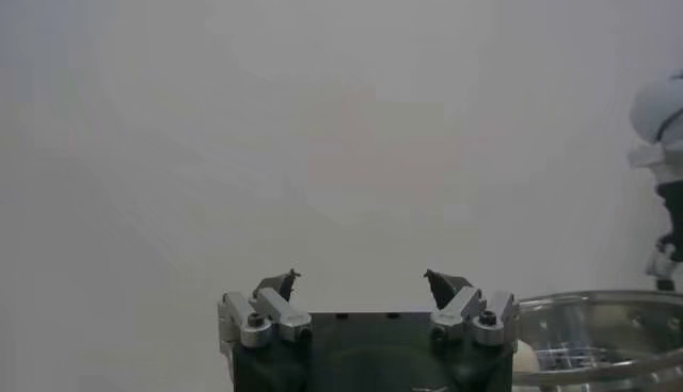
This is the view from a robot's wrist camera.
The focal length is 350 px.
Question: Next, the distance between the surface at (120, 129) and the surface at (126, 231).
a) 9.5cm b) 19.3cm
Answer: b)

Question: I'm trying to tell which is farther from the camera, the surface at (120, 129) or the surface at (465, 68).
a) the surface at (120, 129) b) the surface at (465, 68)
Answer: b)

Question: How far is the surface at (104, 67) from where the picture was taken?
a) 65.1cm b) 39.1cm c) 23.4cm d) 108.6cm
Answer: a)

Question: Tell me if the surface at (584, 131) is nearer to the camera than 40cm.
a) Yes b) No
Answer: b)

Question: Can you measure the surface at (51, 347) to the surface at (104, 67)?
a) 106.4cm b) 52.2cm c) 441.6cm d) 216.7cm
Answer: b)

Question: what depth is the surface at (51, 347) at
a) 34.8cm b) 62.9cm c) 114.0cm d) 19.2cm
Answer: b)

